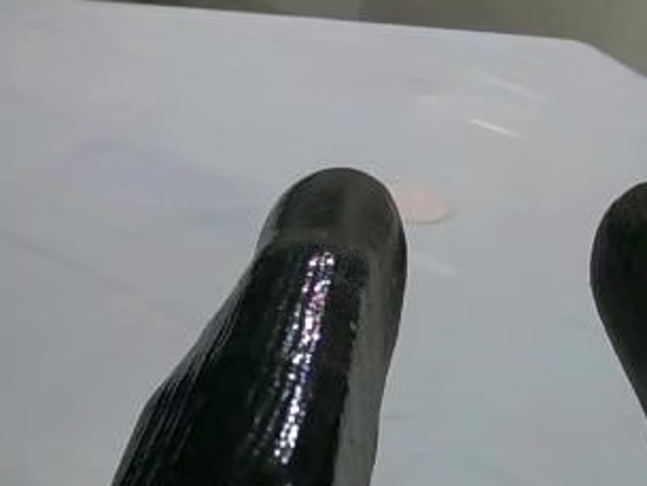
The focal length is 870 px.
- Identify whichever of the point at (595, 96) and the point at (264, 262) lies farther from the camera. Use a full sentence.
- Of the point at (595, 96) and the point at (264, 262), the one farther from the camera is the point at (595, 96).
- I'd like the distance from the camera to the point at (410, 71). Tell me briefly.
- The depth at the point at (410, 71) is 0.764 metres.
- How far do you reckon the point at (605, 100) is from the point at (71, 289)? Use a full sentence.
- In the real scene, the point at (605, 100) and the point at (71, 289) are separated by 0.531 metres, point to point.
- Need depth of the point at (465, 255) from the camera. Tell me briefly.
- The point at (465, 255) sits 0.418 metres from the camera.
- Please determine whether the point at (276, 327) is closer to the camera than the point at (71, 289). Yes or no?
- Yes
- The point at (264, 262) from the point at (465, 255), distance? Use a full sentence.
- The straight-line distance between the point at (264, 262) and the point at (465, 255) is 0.349 metres.
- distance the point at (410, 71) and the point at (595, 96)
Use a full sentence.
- From the point at (410, 71) to the point at (595, 96) it is 0.167 metres.
